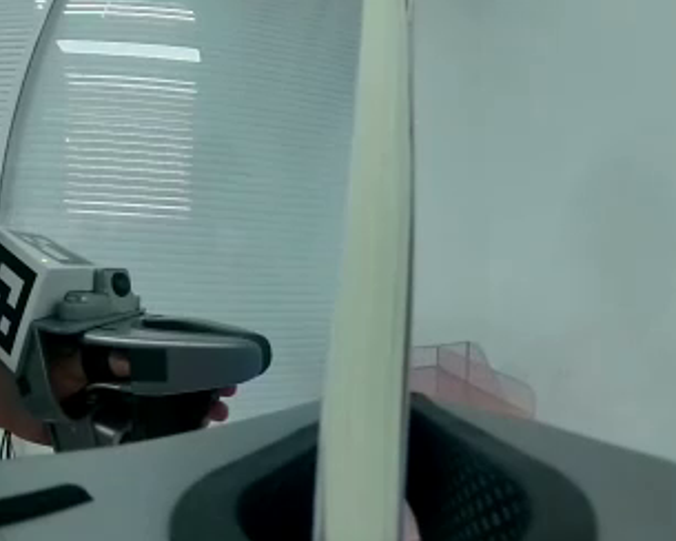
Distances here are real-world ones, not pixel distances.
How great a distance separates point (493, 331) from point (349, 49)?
95.4cm

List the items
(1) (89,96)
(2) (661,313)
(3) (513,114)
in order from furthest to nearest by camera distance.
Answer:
(3) (513,114), (1) (89,96), (2) (661,313)

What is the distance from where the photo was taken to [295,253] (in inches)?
33.99

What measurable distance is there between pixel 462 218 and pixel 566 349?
0.474m

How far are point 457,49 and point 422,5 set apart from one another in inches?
7.60

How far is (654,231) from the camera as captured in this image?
1.569ft

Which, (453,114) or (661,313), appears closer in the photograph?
(661,313)

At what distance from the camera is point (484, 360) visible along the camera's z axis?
0.651 metres

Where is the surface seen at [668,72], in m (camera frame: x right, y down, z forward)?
(0.631, -0.377, 0.392)

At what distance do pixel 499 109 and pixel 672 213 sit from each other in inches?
24.30

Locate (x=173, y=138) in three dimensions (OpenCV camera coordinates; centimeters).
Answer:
(-41.2, -31.5, 76.5)

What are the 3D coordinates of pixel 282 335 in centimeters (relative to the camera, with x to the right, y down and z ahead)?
(-14.3, 16.8, 86.5)

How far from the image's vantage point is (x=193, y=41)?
0.752 metres

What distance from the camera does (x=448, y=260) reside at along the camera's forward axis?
95.2cm

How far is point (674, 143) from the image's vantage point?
413 millimetres

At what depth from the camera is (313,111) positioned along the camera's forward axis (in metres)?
0.846

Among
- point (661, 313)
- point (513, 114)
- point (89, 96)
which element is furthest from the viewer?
point (513, 114)

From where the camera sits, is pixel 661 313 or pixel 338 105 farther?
pixel 338 105

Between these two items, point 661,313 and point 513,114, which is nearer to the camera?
point 661,313

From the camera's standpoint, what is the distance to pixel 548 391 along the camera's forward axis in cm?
75.2

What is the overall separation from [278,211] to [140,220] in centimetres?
33.6

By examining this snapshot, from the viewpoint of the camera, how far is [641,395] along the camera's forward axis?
0.505m

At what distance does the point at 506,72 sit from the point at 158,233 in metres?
1.083
